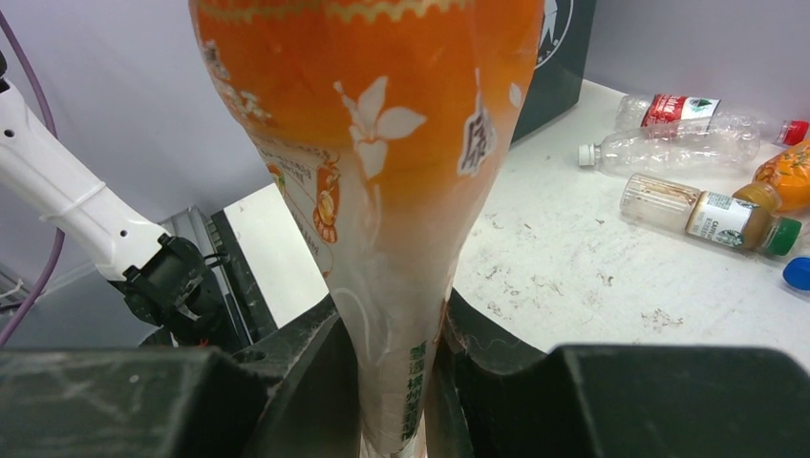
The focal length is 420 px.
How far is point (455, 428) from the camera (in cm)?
7.7
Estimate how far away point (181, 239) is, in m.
0.464
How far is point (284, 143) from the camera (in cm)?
6.1
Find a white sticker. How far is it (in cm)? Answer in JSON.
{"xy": [721, 214], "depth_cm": 45.1}
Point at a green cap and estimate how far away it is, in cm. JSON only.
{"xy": [788, 228], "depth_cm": 42.4}
